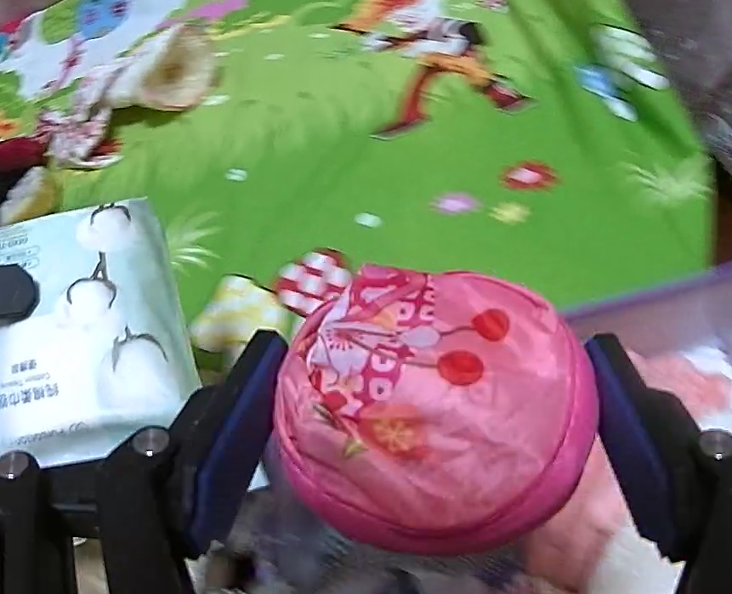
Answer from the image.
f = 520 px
How far into the scene is the round pink printed fabric pouch at 433,419, counting from the camera? Use a full sentence.

Along the camera's viewing axis, the round pink printed fabric pouch at 433,419 is 98 mm out.

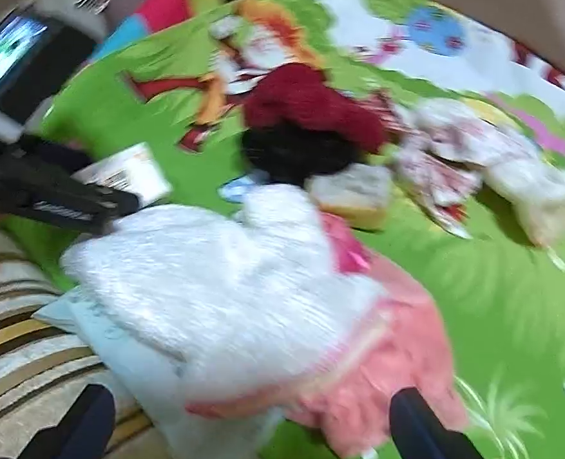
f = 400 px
How far into the scene is the pink frilled garment at 376,369, counting from the camera? Use a full sentence.

Along the camera's viewing axis, the pink frilled garment at 376,369 is 208 mm out.

